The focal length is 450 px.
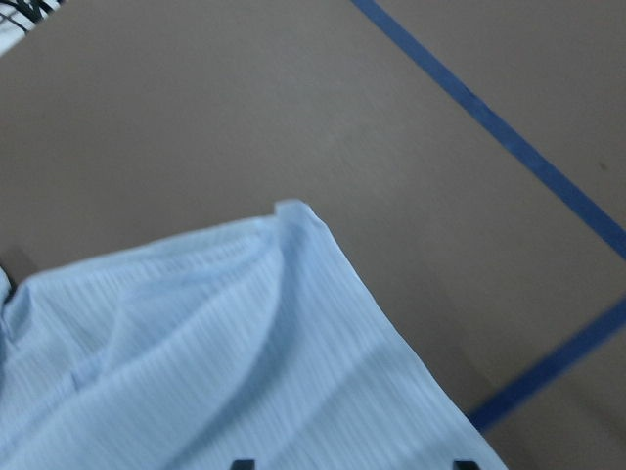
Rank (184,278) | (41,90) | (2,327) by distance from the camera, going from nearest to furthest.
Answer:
(184,278), (2,327), (41,90)

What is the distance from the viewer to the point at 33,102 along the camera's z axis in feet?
1.063

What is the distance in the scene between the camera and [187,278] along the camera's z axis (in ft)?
0.837

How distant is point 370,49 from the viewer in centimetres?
27.0

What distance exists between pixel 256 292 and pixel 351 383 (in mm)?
68

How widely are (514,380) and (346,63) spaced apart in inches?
7.66

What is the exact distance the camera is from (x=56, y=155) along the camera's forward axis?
0.305 meters

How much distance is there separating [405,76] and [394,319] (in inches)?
5.41

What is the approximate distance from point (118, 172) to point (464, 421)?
244mm

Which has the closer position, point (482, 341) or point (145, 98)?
point (482, 341)

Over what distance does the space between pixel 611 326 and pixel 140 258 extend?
0.246 metres

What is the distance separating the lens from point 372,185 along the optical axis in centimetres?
24.6

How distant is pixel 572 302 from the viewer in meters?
0.208

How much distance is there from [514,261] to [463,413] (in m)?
0.075

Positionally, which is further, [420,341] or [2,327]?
[2,327]

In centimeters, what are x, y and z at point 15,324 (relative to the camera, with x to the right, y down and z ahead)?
(-18.3, 5.6, 27.6)

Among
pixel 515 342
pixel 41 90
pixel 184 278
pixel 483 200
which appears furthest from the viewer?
pixel 41 90

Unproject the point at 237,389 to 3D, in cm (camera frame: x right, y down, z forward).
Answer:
(-4.0, 8.0, 23.2)

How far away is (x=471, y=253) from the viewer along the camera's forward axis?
0.225m

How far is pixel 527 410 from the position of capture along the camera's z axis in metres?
0.201

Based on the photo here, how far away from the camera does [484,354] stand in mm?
211

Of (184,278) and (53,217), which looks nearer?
(184,278)

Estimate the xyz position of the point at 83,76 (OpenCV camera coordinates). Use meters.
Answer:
(-0.163, -0.111, 0.319)
